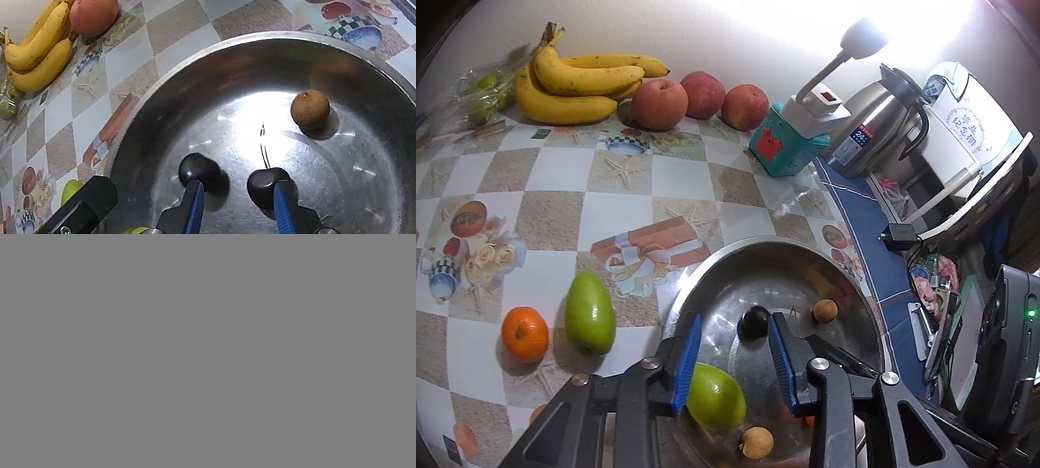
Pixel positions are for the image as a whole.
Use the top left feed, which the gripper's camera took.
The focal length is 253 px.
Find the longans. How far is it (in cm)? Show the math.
Position in the image: (310, 110)
Edges: (296, 124), (328, 98)
Apparent span = sqrt((328 - 296)**2 + (124 - 98)**2) = 41 px
Real span ~ 2.6 cm
Depth = focal length * real span / apparent span = 253 * 2.6 / 41 = 16.0 cm
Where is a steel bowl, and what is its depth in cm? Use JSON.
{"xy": [391, 74], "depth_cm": 12.7}
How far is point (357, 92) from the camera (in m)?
0.151
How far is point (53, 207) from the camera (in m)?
0.230
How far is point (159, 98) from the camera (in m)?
0.185
